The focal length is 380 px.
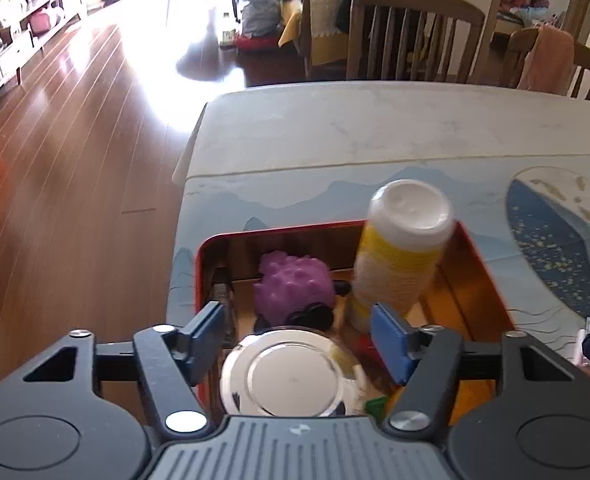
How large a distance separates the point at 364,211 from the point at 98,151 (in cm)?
164.0

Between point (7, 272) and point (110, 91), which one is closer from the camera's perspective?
point (7, 272)

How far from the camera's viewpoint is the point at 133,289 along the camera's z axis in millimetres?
1140

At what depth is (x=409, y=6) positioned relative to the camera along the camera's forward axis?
99.6cm

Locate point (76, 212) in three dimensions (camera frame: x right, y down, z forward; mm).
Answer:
(-869, -99, 1342)

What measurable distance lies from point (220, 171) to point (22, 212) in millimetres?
1440

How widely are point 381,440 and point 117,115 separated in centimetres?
211.5

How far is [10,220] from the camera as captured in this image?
1294 millimetres

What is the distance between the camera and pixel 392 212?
185 mm

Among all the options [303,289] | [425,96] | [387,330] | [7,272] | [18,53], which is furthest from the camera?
[18,53]

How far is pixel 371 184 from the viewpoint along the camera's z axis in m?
0.37

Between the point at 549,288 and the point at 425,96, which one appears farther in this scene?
the point at 425,96

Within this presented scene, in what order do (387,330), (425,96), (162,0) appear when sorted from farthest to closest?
(162,0) → (425,96) → (387,330)

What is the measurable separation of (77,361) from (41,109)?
2.49 m

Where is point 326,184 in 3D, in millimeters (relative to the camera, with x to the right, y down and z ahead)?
(31, -54, 368)

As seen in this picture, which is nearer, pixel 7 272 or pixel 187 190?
pixel 187 190

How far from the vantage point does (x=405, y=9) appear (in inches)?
40.26

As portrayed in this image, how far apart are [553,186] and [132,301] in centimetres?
112.3

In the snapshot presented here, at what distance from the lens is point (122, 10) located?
3228mm

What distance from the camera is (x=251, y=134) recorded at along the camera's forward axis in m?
0.42

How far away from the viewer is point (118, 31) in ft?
9.00

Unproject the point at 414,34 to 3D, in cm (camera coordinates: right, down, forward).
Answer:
(40.4, -68.8, 111.3)

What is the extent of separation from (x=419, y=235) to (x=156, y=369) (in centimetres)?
13.9
